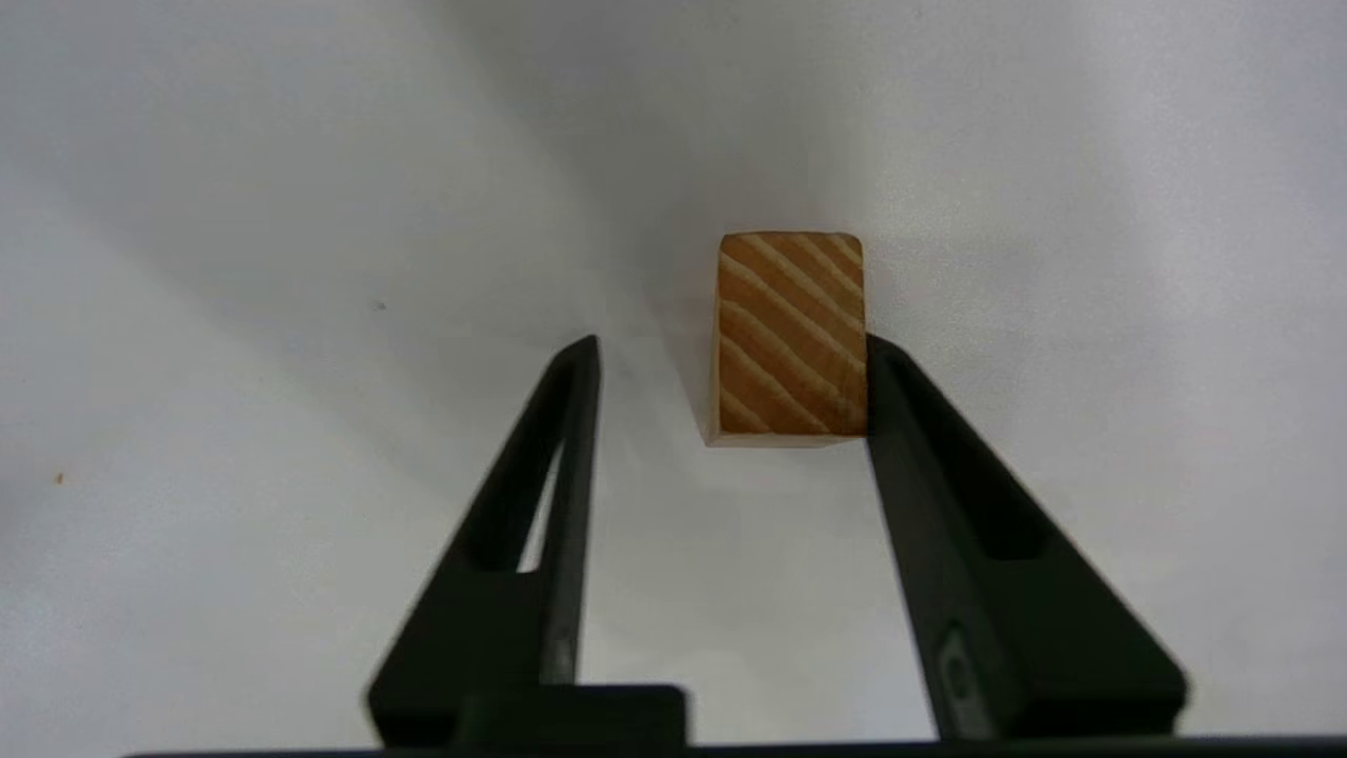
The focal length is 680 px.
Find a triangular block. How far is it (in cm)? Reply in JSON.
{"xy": [791, 335], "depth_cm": 11.5}
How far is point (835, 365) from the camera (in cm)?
11.6
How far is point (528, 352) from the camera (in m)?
0.13
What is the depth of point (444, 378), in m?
0.14
